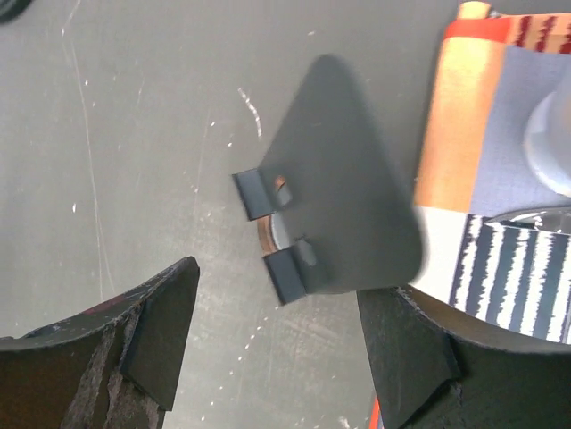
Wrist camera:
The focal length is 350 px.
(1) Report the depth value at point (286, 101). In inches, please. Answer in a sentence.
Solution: Point (286, 101) appears at a camera distance of 9.4 in.
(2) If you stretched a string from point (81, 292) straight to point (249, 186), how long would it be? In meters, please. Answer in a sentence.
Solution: Point (249, 186) lies at a distance from point (81, 292) of about 0.219 m.
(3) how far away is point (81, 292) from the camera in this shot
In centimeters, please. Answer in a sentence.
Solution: The distance between the lens and point (81, 292) is 29.7 cm.
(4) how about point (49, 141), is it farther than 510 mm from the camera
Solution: Nope.
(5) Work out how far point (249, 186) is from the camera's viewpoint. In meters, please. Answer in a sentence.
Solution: The estimated depth of point (249, 186) from the camera is 0.168 m.
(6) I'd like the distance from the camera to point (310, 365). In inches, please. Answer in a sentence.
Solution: The z-distance from the camera to point (310, 365) is 9.2 in.
